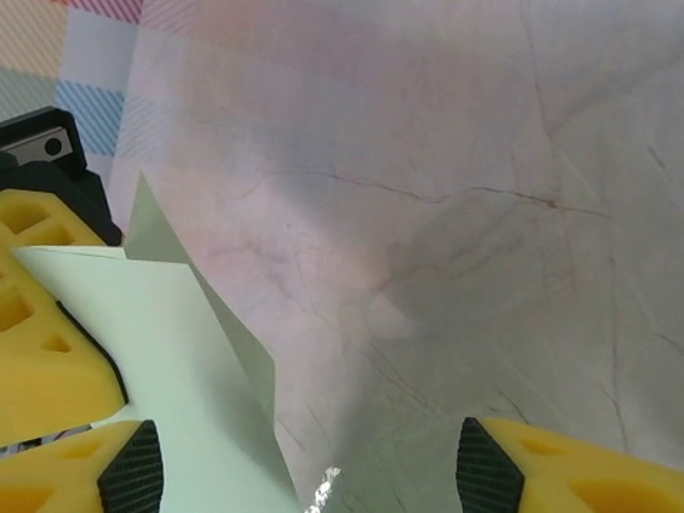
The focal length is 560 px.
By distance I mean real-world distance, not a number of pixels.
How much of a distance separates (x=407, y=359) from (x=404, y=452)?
26 mm

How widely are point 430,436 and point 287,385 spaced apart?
3.34 inches

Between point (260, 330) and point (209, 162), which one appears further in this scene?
point (209, 162)

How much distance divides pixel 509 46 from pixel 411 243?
0.192 feet

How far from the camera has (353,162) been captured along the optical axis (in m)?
0.20

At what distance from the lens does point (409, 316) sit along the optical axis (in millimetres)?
163

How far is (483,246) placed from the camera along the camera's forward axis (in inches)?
5.58

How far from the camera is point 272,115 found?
0.859 feet

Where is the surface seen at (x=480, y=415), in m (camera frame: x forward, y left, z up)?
(0.138, -0.033, -0.038)

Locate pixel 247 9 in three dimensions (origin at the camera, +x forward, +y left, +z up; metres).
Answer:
(0.307, 0.053, 0.139)

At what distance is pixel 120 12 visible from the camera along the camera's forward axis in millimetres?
660

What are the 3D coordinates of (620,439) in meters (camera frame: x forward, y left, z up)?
(0.108, -0.051, -0.034)

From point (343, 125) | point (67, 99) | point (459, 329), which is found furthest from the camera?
point (67, 99)

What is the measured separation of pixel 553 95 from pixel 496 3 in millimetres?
34

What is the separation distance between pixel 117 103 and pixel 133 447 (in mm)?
716

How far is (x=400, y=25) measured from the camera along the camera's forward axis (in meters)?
0.18

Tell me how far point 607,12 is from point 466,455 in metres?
0.09

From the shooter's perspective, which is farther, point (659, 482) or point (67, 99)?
point (67, 99)

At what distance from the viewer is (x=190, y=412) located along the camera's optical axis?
0.364ft

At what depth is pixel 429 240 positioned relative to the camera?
159 mm

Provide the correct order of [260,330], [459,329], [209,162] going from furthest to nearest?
[209,162] → [260,330] → [459,329]

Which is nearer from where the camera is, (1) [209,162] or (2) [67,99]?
(1) [209,162]

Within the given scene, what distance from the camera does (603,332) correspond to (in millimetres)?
113
